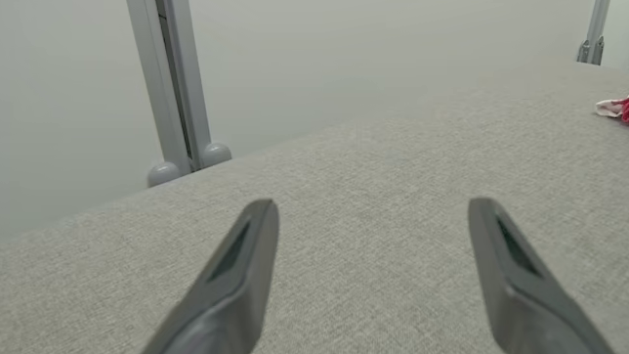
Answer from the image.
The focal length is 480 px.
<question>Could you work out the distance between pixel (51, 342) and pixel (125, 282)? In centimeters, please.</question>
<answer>Just about 3.8 centimeters.</answer>
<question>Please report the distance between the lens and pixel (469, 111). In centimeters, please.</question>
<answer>Its depth is about 39.7 centimeters.</answer>
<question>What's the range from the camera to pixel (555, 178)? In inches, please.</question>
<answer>The depth is 11.0 inches.</answer>
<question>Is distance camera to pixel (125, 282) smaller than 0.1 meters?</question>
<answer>Nope.</answer>
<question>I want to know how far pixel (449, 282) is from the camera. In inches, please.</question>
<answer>8.1 inches, roughly.</answer>
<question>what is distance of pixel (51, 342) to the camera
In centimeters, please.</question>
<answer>Roughly 20.1 centimeters from the viewpoint.</answer>
